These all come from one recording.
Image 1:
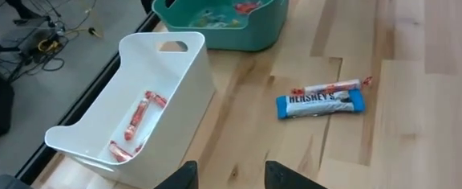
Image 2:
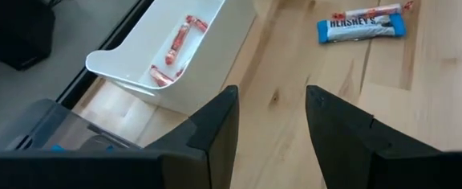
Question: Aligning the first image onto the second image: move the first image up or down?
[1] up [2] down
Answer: 1

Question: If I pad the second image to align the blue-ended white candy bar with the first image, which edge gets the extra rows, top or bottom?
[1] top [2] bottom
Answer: 1

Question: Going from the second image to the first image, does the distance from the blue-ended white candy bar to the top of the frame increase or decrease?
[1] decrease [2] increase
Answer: 2

